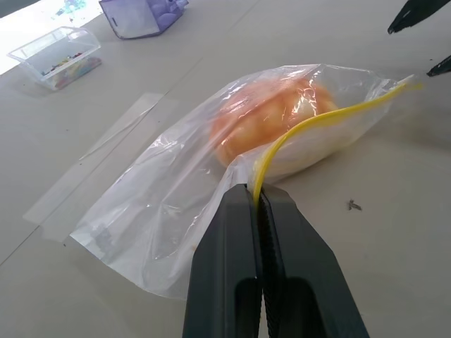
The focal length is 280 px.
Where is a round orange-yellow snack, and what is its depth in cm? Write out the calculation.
Location: (266, 107)
Edges: (210, 138), (317, 83)
Apparent size = sqrt((317 - 210)**2 + (138 - 83)**2) = 120 px
Real size ~ 8.4 cm
Distance = focal length * real size / apparent size = 280 * 8.4 / 120 = 19.6 cm
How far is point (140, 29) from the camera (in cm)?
48.7
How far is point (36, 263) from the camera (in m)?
0.198
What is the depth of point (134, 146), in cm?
26.8
